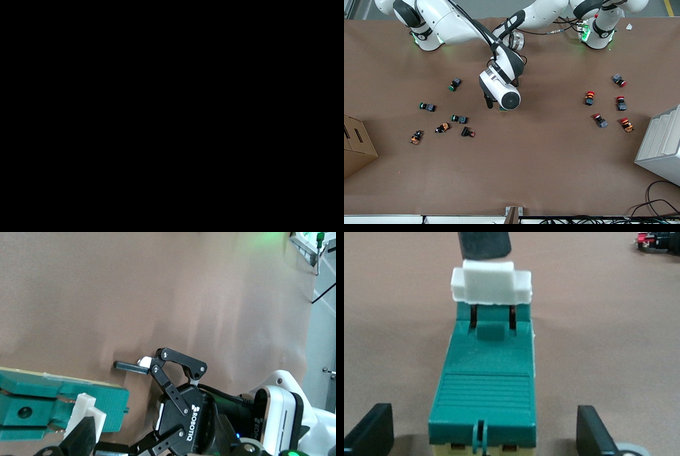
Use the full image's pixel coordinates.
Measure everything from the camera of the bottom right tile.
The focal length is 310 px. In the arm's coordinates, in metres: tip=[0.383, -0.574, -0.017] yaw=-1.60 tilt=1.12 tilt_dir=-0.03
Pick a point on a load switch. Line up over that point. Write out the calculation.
Load switch: at (484, 383)
Going straight down, the gripper lands at: (484, 423)
Offset right in the image ≈ 0.001 m
Offset up in the image ≈ -0.008 m (measured in the arm's xy plane; from this camera angle, the point appears above the landing spot)
Image right, in the arm's axes = (cos(yaw), sin(yaw)) = (cos(-1.60), sin(-1.60)) = (-0.029, -1.000)
Image up, in the arm's axes = (-sin(yaw), cos(yaw)) = (1.000, -0.029)
Move = offset right × image right + offset up × image up = 0.001 × (-0.029, -1.000) + (-0.008) × (1.000, -0.029) = (-0.008, -0.001) m
Target = tip + move = (0.383, -0.574) + (-0.008, -0.001) = (0.375, -0.575) m
Length of the move = √((-0.008)² + (-0.001)²) = 0.008 m
Lined up before moving (within 0.02 m)? 0.008 < 0.02, so yes
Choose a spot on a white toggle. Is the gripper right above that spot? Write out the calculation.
White toggle: at (491, 284)
Going straight down, the gripper lands at: (484, 423)
Offset right in the image ≈ 0.004 m
Offset up in the image ≈ 0.030 m
Image right, in the arm's axes = (cos(yaw), sin(yaw)) = (cos(-1.60), sin(-1.60)) = (-0.029, -1.000)
Image up, in the arm's axes = (-sin(yaw), cos(yaw)) = (1.000, -0.029)
Move = offset right × image right + offset up × image up = 0.004 × (-0.029, -1.000) + 0.030 × (1.000, -0.029) = (0.030, -0.005) m
Target = tip + move = (0.383, -0.574) + (0.030, -0.005) = (0.413, -0.579) m
Length of the move = √(0.030² + (-0.005)²) = 0.030 m
Lined up (within 0.02 m)? 0.030 ≥ 0.02, so no
